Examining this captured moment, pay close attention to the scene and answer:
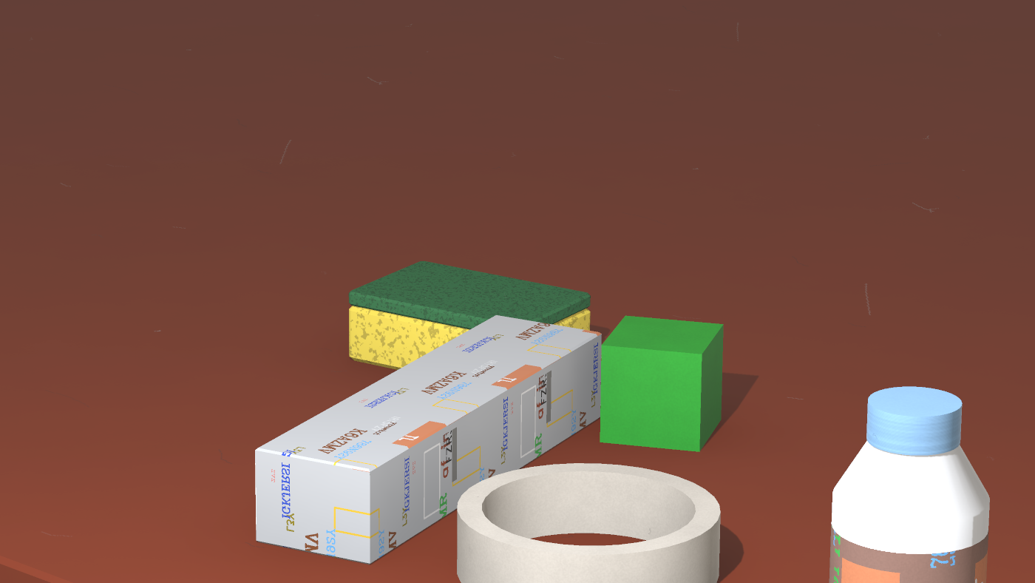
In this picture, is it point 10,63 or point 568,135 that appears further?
point 10,63

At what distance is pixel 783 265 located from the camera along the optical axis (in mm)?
1729

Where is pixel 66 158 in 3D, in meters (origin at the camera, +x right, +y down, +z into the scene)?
(-0.224, -0.066, 1.896)

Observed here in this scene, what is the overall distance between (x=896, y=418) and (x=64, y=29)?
104.1 centimetres

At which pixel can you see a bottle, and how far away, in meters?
(910, 497), 1.209 meters

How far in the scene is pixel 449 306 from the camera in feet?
5.13

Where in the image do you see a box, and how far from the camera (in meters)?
(426, 438), 1.392 meters

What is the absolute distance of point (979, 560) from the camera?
1.22 metres

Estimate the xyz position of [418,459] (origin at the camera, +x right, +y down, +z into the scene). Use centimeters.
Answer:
(-3.6, 6.1, 138.8)

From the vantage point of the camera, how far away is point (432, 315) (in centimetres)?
156.2

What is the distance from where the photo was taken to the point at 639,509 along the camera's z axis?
1392 mm

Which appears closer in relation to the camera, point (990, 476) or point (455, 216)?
point (990, 476)

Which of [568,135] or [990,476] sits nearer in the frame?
[990,476]

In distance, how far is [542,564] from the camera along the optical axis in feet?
4.32

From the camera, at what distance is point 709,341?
58.68 inches

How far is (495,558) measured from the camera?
4.354 ft

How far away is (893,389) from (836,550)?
0.06 m

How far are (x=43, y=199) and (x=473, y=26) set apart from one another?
42.2 centimetres

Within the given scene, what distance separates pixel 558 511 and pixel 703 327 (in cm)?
14.2
